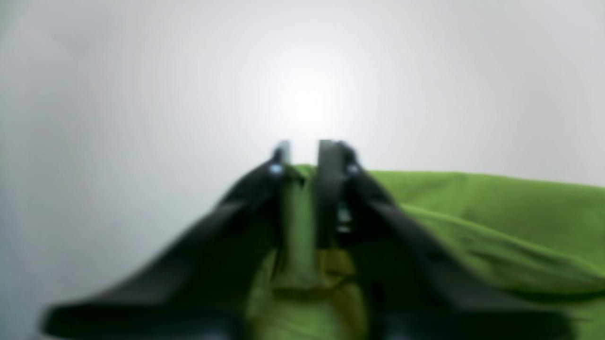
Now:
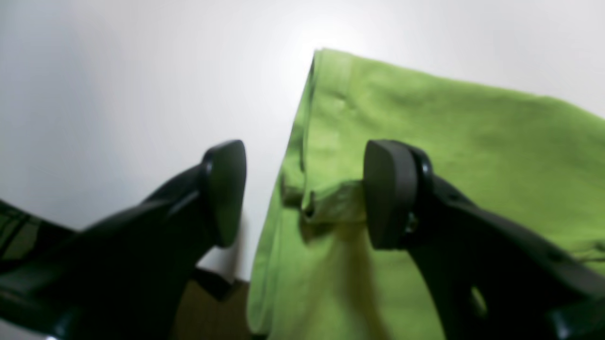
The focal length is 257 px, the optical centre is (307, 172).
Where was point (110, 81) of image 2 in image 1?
[36, 222]
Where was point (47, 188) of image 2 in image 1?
out of view
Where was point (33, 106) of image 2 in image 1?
out of view
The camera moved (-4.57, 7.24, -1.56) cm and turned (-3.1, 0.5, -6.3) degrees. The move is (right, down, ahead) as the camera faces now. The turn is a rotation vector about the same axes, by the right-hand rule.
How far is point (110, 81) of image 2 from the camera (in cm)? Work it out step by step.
Match in image 1: (36, 222)
Lens distortion: too large to triangulate
Estimated depth ≈ 19.0 cm
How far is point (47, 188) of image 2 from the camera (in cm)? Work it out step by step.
Match in image 1: out of view, so can't triangulate
Estimated depth ≈ 17.5 cm
